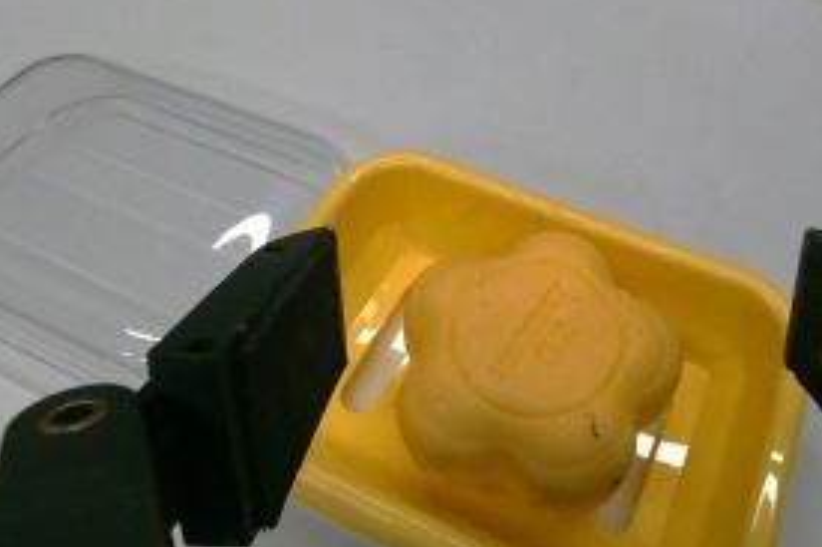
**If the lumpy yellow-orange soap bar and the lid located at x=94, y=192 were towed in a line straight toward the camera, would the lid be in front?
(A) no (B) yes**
(A)

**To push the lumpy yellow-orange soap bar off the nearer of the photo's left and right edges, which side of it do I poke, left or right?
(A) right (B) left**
(B)

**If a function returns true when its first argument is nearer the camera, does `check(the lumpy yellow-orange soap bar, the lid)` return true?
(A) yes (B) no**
(A)

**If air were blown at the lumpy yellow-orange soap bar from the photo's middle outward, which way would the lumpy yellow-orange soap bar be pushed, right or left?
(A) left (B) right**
(B)

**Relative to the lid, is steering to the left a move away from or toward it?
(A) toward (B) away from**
(A)

